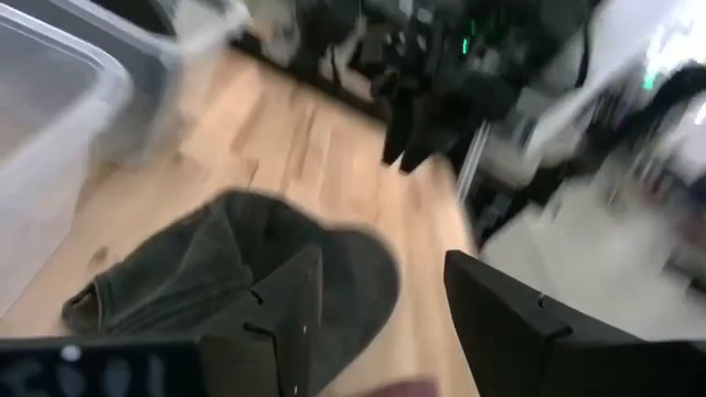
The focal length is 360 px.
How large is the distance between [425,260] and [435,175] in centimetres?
21.8

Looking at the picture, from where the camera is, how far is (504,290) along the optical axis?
0.258 ft

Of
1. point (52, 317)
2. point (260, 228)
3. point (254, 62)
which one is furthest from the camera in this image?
point (254, 62)

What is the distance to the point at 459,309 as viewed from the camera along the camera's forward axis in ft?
0.31

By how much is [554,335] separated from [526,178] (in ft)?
2.73

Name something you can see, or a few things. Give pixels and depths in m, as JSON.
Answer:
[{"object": "grey hat", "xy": [222, 277], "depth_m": 0.281}, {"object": "table", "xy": [425, 298], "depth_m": 0.397}]

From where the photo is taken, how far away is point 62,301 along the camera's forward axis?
228 millimetres

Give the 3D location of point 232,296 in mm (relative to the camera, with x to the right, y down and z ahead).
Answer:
(-97, 73, 278)

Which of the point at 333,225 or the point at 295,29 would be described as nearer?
the point at 333,225

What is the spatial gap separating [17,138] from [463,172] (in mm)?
605

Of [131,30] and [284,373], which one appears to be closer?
[284,373]

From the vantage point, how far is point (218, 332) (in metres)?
0.06

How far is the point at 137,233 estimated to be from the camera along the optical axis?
0.28 m

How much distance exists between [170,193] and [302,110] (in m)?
0.28

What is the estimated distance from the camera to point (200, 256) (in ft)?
0.92

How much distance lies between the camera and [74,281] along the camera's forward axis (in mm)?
238

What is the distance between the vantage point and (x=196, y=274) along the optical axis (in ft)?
0.89

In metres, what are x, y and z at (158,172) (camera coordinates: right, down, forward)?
(-0.183, -0.027, 0.328)
